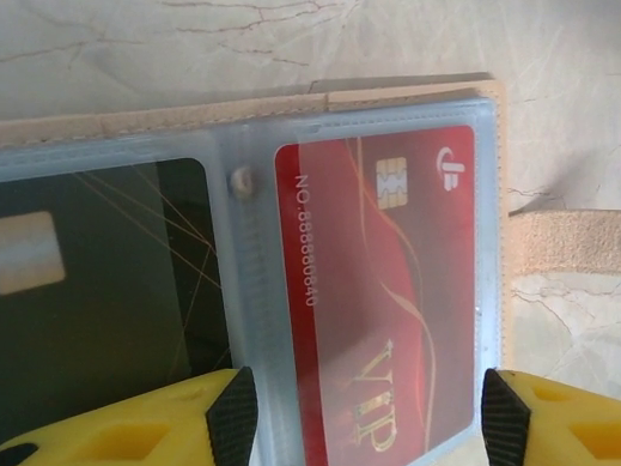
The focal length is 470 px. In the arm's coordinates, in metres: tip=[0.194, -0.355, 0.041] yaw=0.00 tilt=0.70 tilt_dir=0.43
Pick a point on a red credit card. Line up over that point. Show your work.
Red credit card: at (376, 209)
Going straight down, the gripper lands at: (330, 367)
Gap right in the picture ≈ 0.012 m
Gap up in the picture ≈ 0.034 m
Picture right, in the arm's axes = (cos(yaw), sin(yaw)) = (cos(0.00), sin(0.00)) = (1.000, 0.000)
Picture up, in the arm's axes = (-sin(yaw), cos(yaw)) = (0.000, 1.000)
Move = gap right × picture right + gap up × picture up = 0.012 × (1.000, 0.000) + 0.034 × (0.000, 1.000) = (0.012, 0.034) m
New position = tip + move = (0.194, -0.355) + (0.012, 0.034) = (0.206, -0.321) m
Length of the move = √(0.012² + 0.034²) = 0.036 m
Lined up already (within 0.02 m)? 0.036 ≥ 0.02, so no
